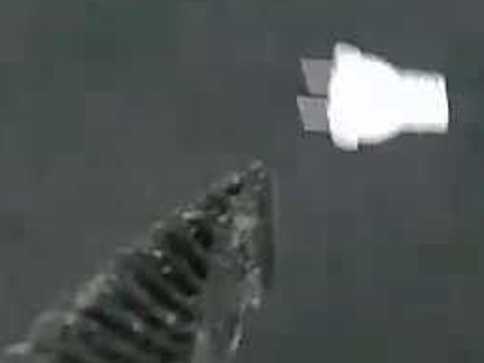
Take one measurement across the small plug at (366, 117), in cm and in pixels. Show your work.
Actual size ≈ 3.1 cm
Edges: (357, 150), (384, 61)
Size in pixels = √((384 - 357)² + (150 - 61)²) = 93 px
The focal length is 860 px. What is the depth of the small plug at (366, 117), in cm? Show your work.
Depth = focal length × actual size / size in pixels = 860 × 3.1 / 93 = 28.7 cm
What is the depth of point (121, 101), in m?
0.258
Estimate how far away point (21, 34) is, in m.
0.246
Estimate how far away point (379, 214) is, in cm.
29.2
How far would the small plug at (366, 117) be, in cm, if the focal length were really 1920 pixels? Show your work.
Depth = focal length × actual size / size in pixels = 1920 × 3.1 / 93 = 64.0 cm
